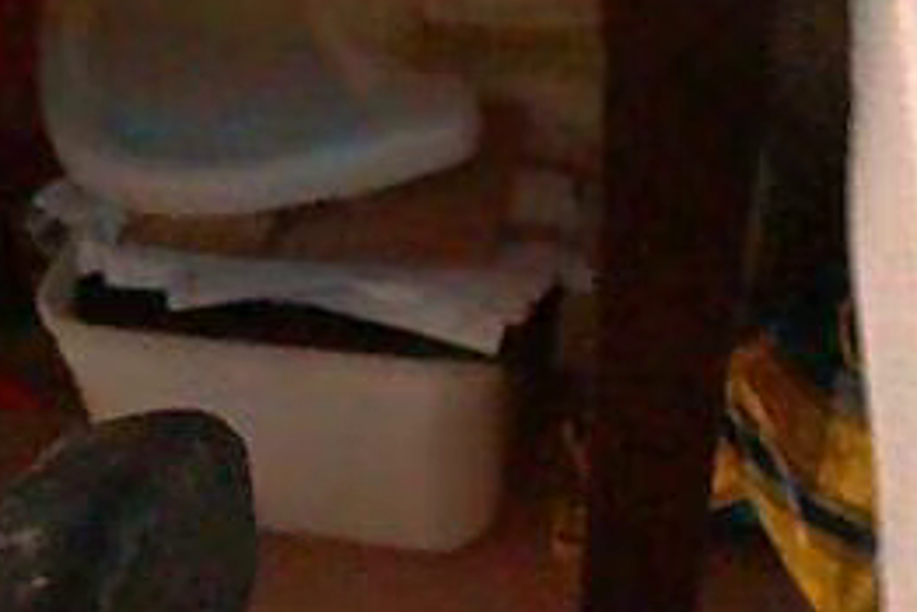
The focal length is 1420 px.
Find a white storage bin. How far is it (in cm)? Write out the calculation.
Position in the image: (369, 445)
Edges: (67, 365), (501, 475)
Size in the image = √((501 - 67)² + (475 - 365)²) = 448 px
True size ≈ 28.5 cm
Depth = focal length · true size / size in the image = 1420 · 28.5 / 448 = 90.3 cm
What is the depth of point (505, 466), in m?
0.96
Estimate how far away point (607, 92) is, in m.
0.50
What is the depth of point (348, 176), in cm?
86.8
